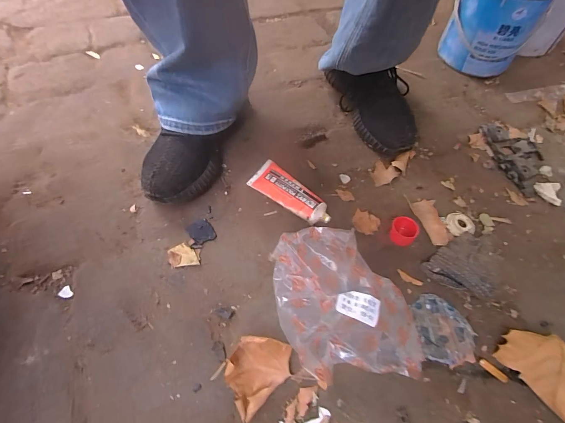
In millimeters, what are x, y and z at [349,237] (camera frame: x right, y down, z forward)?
(90, 35, 420)

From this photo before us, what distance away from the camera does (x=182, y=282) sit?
41.4cm

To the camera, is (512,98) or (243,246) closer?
(243,246)

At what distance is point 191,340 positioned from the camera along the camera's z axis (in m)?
0.375

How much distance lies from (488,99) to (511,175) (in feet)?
0.641

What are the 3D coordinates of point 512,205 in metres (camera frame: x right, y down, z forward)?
(0.366, -0.009, 0.493)

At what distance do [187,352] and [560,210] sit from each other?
23.26 inches

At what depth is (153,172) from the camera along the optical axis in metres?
0.440

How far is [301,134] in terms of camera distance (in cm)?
55.9

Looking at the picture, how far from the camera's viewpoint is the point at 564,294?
430mm

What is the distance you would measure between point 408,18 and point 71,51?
0.668 metres

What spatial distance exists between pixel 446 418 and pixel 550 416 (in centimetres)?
11.4

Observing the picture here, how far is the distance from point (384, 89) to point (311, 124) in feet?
0.448

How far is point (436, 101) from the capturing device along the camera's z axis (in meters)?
0.636

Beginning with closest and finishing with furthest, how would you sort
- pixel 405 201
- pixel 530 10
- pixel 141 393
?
1. pixel 141 393
2. pixel 405 201
3. pixel 530 10

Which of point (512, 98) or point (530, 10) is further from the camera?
point (512, 98)

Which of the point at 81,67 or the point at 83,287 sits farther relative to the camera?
the point at 81,67

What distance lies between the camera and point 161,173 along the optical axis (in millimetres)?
439

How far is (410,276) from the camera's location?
0.423 metres

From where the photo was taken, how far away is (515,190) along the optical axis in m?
0.508

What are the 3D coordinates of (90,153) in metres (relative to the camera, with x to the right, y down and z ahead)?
(-0.320, -0.097, 0.540)

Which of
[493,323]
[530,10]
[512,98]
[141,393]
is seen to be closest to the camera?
[141,393]

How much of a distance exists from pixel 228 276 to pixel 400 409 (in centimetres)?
25.1
